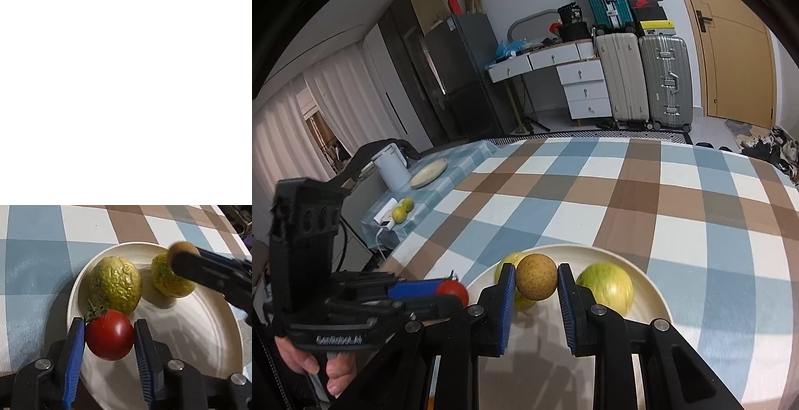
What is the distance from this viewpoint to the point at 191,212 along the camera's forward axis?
1.341 feet

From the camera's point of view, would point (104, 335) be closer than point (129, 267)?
Yes

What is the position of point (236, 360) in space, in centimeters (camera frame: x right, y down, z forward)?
(13.3, 6.9, 22.6)

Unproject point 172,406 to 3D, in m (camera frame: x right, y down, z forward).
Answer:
(0.018, 0.038, 0.073)

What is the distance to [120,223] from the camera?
281mm

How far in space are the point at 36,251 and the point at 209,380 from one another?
7.76 inches

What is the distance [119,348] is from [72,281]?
4.40 inches

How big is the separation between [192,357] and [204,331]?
0.132 feet

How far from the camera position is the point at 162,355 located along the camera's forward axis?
3.65 inches

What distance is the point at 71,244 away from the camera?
0.23m

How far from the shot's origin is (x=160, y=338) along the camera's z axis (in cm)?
21.8

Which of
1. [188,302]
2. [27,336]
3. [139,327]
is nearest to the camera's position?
[139,327]

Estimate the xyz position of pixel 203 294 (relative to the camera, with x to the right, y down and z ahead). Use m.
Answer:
(0.102, -0.014, 0.266)

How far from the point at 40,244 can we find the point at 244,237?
1.74 m

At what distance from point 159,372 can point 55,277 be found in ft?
0.51

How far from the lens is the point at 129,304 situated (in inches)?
6.93

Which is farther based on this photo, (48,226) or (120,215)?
(120,215)

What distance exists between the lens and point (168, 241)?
0.31 metres

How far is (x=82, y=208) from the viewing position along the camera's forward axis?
262 mm

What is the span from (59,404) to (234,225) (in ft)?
6.18

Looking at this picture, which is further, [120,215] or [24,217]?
[120,215]

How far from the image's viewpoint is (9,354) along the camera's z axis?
0.486ft

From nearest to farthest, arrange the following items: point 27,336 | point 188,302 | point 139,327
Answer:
point 139,327, point 27,336, point 188,302
